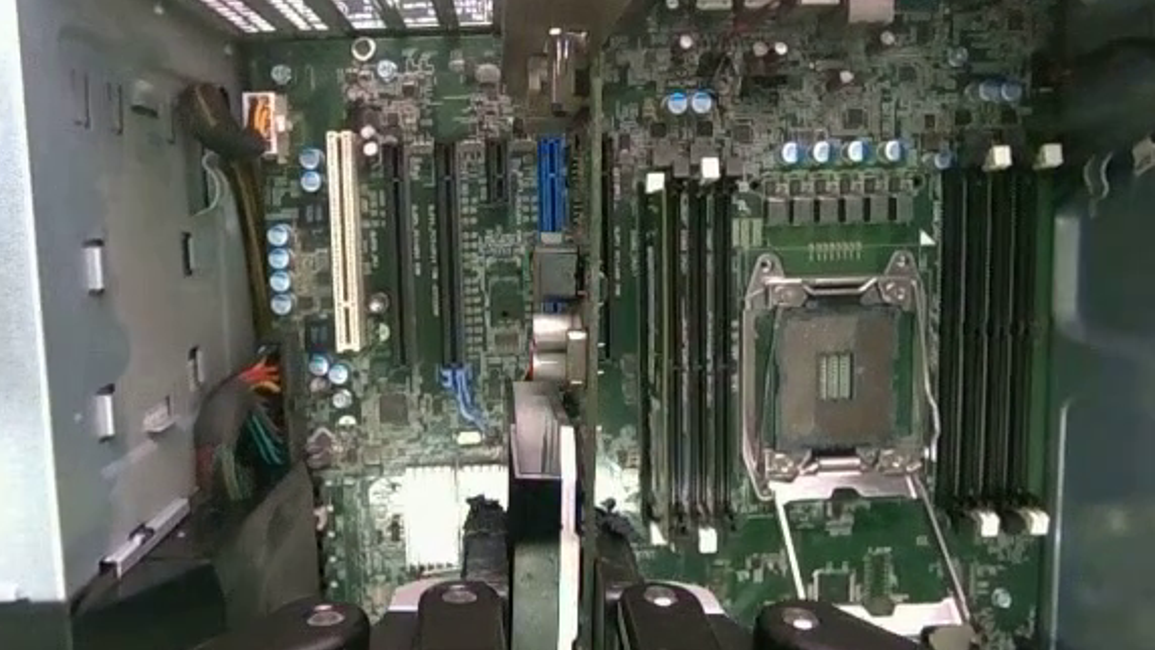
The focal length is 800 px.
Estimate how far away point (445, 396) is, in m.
0.325
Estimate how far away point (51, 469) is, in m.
0.181
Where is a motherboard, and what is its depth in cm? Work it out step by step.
Position in the image: (824, 188)
Endpoints: (282, 337), (1039, 327)
Span in pixels = sqrt((1039 - 282)^2 + (337 - 327)^2) = 757 px
Physical span: about 30.8 cm
Depth = focal length * physical span / span in pixels = 800 * 30.8 / 757 = 32.5 cm
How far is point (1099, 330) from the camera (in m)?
0.302
